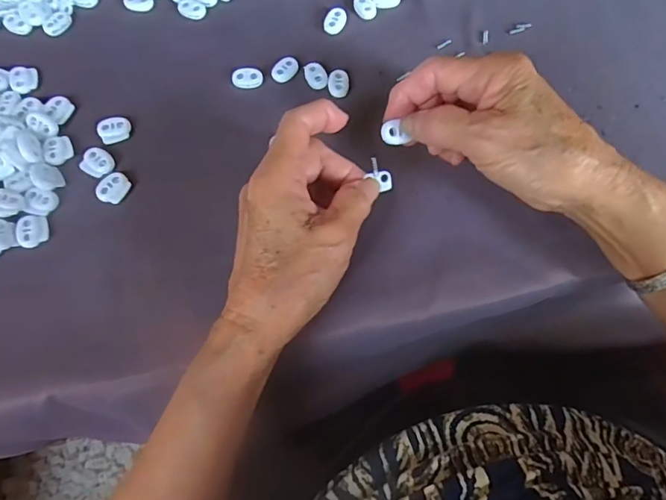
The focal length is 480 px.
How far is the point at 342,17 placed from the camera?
377 mm

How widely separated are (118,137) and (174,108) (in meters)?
0.04

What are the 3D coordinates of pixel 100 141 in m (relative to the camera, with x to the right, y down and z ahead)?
(-0.164, -0.077, 0.346)

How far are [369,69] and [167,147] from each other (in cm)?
16.2

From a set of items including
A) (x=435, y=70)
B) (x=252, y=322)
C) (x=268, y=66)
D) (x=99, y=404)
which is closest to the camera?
(x=252, y=322)

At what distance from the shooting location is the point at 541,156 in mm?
245

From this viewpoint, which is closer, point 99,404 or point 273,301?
point 273,301

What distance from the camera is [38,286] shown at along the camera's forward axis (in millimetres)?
316

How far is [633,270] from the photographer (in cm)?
27.1

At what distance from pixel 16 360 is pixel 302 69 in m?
0.27

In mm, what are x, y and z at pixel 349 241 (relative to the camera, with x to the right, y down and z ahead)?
(9, -5, 257)

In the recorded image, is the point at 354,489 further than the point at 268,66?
No

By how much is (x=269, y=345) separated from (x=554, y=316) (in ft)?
0.79

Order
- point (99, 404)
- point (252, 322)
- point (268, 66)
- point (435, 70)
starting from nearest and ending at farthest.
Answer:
point (252, 322) < point (435, 70) < point (99, 404) < point (268, 66)

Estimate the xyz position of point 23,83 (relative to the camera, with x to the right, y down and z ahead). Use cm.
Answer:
(-22.9, -12.4, 36.5)

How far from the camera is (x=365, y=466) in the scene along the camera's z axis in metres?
0.29

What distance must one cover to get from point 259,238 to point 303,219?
2.5 centimetres

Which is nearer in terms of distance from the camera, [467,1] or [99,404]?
[99,404]

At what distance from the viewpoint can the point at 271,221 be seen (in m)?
0.24

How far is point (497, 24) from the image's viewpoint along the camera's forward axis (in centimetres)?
37.5

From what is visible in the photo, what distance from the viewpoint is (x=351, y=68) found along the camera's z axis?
14.39 inches

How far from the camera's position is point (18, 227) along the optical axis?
1.062ft
